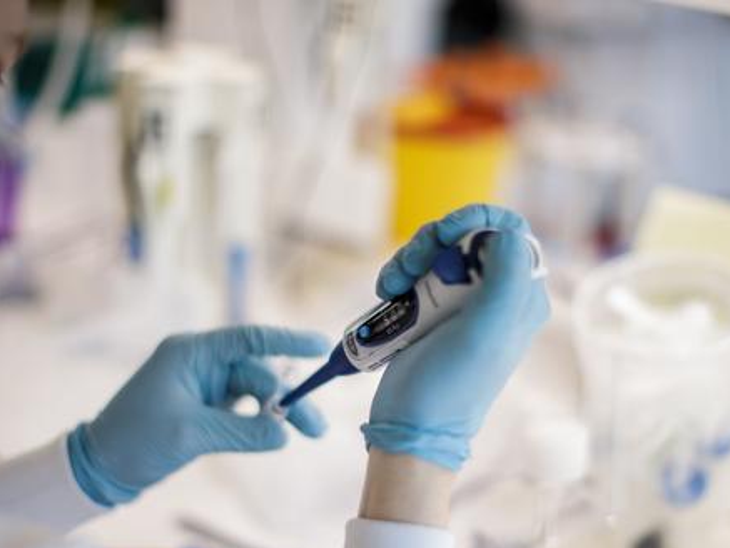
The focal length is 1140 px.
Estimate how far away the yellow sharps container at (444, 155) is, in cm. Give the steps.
Endpoints: (409, 92), (409, 238)
Real size ≈ 25.2 cm
Size in the image = 238 - 92 = 146 px
Depth = focal length × real size / size in the image = 1140 × 25.2 / 146 = 196.8 cm
